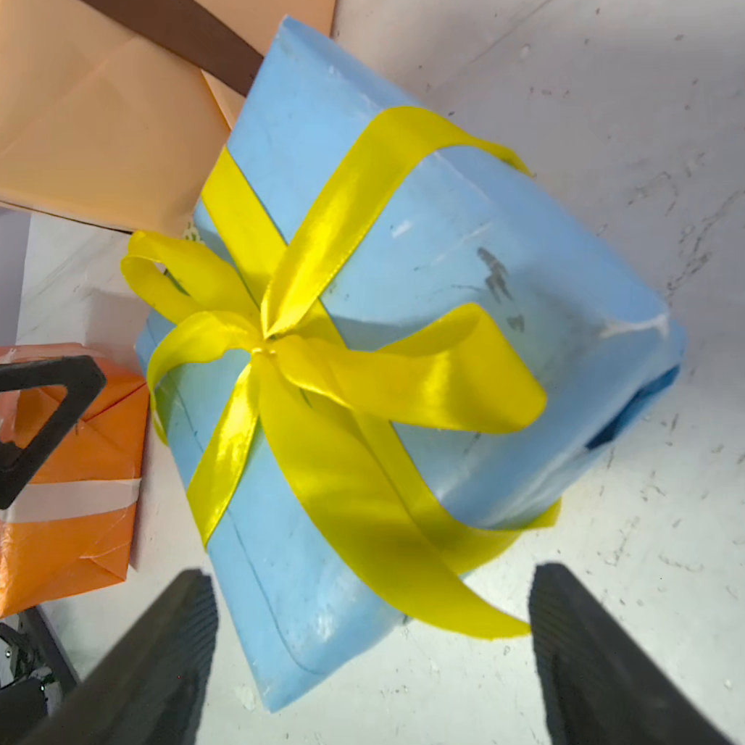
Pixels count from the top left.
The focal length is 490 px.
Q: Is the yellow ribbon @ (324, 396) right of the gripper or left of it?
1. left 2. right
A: 1
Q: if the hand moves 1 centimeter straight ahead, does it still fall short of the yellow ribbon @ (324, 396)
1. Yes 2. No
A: 1
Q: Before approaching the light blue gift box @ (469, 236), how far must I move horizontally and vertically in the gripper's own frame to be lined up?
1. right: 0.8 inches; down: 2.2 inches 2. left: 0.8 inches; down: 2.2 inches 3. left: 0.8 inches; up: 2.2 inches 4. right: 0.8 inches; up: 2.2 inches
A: 4
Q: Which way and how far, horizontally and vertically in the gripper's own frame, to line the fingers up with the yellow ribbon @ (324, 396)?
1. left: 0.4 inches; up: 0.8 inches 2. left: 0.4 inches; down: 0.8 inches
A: 1
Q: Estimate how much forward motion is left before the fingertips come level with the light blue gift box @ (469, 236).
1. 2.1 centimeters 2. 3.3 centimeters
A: 2
